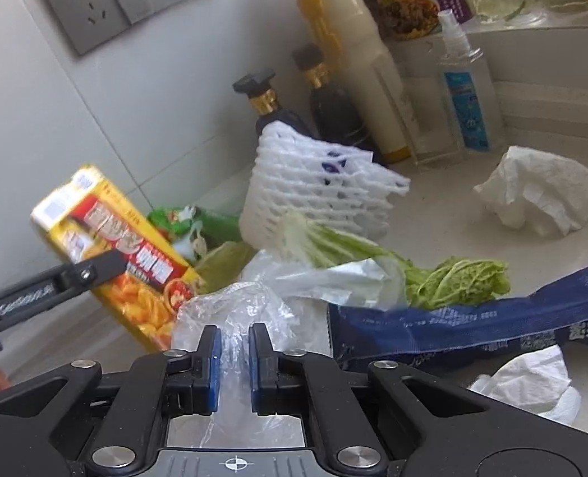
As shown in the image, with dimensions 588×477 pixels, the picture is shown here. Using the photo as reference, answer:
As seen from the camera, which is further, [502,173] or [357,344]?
[502,173]

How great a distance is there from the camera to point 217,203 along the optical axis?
43.2 cm

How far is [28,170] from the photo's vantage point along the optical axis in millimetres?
342

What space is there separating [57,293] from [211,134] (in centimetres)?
26.8

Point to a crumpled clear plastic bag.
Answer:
[237,311]

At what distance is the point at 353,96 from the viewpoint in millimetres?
398

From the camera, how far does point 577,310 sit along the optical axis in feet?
0.55

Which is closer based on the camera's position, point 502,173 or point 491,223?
point 502,173

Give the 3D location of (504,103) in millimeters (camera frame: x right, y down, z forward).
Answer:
(204, -125, 349)

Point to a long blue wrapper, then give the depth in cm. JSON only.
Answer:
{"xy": [518, 316], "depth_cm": 18.4}

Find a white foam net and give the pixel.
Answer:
(309, 177)

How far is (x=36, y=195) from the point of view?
1.157 ft

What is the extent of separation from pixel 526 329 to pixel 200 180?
1.133 feet

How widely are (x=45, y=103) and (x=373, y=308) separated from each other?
343mm

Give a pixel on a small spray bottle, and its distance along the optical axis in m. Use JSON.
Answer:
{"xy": [467, 98], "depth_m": 0.349}

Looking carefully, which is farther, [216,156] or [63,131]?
[216,156]

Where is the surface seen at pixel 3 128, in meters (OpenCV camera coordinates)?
(-0.274, -0.106, 0.319)

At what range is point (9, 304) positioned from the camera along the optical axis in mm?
171

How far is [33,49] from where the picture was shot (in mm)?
313

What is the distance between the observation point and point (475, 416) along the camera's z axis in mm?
68

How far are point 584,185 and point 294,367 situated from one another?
0.26m
